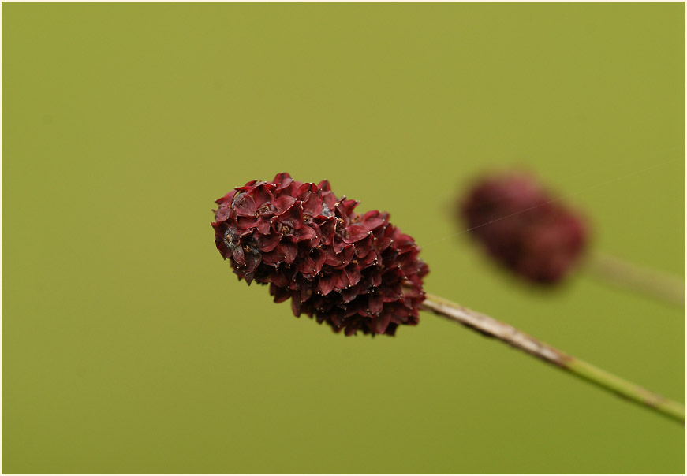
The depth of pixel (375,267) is 9.2 centimetres.
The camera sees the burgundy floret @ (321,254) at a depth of 9.0 centimetres.
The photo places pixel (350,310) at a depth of 9.3 centimetres.
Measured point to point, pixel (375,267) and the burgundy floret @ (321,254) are 0.6 centimetres apart.
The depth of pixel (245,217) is 9.0 centimetres.
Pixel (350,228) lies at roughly 9.2 centimetres from the camera.
